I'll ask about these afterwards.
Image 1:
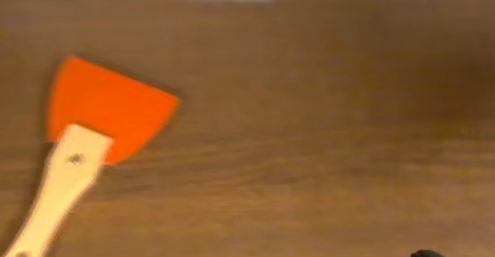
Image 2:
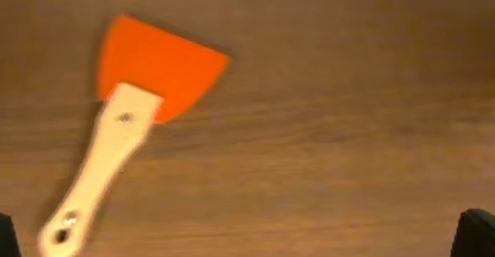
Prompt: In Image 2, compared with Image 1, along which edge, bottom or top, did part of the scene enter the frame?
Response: bottom

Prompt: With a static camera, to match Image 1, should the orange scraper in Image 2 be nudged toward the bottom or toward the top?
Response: toward the bottom

